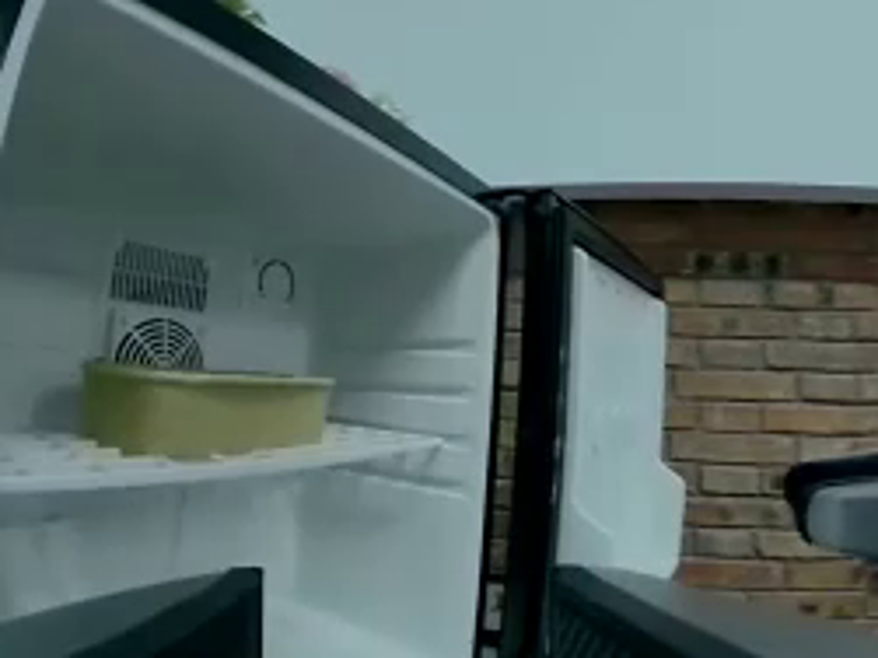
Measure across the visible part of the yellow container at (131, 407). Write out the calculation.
Real span ≈ 15.3 cm
Opposite edges: (86, 405), (323, 423)
Span in the image = √((323 − 86)² + (423 − 405)²) = 238 px
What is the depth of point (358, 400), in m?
0.50
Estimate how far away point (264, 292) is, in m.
0.50
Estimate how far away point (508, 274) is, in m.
0.45
